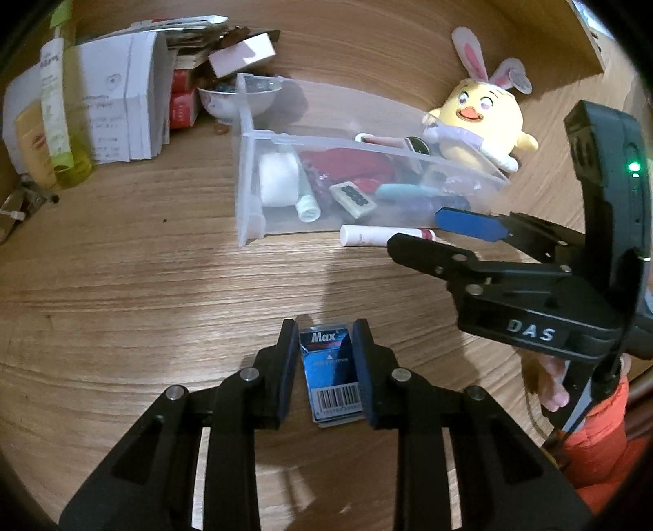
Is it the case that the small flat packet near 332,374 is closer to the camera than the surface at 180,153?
yes
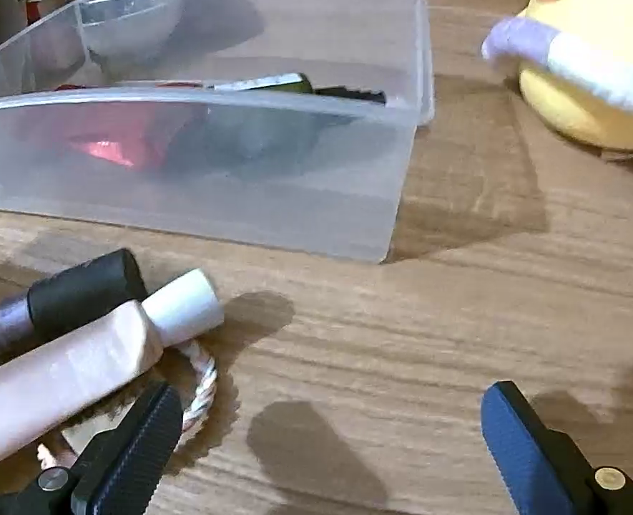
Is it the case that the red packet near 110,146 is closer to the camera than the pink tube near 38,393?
no
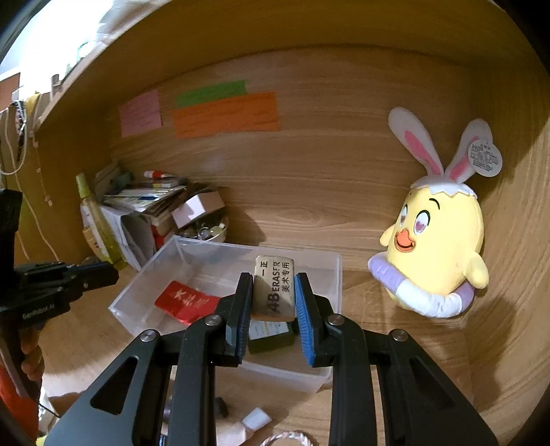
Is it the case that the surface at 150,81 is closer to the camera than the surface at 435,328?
no
